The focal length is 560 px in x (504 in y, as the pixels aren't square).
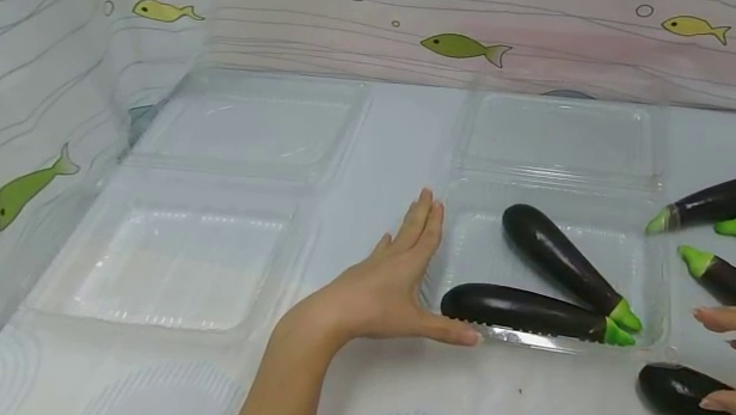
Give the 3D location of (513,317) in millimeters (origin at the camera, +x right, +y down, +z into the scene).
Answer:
(120, 101, 465)

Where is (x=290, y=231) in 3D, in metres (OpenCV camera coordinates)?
(-0.074, 0.025, 0.593)

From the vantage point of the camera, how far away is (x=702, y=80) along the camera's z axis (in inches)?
21.51

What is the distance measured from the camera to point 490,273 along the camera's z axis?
0.512m

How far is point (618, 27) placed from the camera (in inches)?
20.88

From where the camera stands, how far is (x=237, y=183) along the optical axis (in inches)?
24.89

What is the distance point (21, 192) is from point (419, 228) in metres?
0.360

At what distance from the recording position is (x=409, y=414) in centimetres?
47.3

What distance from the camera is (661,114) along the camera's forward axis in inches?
22.74

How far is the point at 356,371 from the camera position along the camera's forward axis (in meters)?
0.497

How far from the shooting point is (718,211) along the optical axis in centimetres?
49.2

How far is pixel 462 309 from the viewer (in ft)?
1.559

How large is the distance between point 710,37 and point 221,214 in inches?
21.41

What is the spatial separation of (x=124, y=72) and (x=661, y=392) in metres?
0.624

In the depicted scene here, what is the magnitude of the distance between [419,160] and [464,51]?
0.152 meters

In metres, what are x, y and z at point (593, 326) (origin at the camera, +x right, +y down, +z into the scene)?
(0.184, 0.110, 0.453)
